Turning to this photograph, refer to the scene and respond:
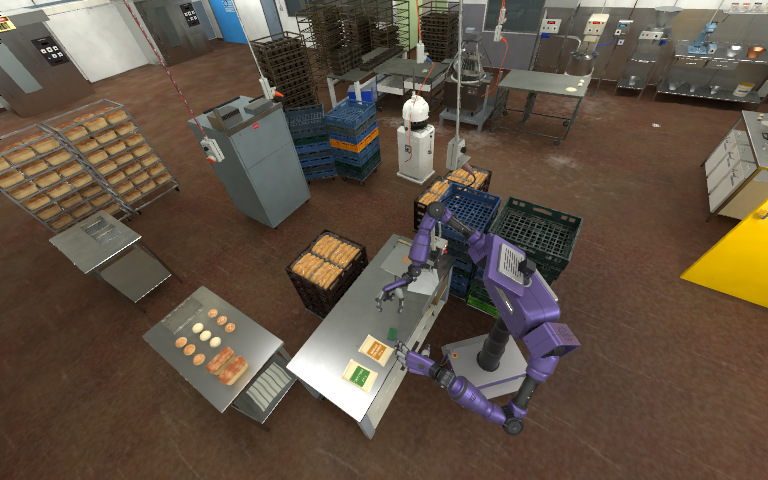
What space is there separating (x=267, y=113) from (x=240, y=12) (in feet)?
38.88

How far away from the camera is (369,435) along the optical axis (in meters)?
2.41

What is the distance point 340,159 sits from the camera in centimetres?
485.8

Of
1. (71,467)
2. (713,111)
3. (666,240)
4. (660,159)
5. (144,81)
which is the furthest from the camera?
(144,81)

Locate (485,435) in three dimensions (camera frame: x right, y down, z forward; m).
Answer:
(0.889, 1.713, 2.577)

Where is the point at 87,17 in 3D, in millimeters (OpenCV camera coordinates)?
(-9973, -7484, 9896)

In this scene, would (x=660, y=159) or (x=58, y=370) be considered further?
(x=660, y=159)

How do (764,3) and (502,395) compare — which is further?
(764,3)

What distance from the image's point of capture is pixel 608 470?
235.8 centimetres

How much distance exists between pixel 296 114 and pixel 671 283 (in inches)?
220.37

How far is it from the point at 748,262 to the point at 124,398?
21.340 ft

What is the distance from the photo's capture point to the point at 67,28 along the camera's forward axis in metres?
9.62

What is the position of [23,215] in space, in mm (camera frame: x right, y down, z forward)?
(-6553, -445, 5348)

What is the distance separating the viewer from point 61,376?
3.24m

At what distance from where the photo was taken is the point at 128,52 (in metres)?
11.08

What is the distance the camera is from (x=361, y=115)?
431.2 cm

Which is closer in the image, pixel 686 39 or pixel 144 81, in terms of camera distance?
pixel 686 39

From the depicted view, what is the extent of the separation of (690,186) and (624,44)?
4117 mm

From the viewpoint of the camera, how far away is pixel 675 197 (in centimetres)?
437.9

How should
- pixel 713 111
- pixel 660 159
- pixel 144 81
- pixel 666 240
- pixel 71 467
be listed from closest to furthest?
1. pixel 71 467
2. pixel 666 240
3. pixel 660 159
4. pixel 713 111
5. pixel 144 81

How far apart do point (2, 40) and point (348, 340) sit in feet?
42.04

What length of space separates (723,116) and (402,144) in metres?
6.53

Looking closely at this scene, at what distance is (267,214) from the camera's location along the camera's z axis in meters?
4.24
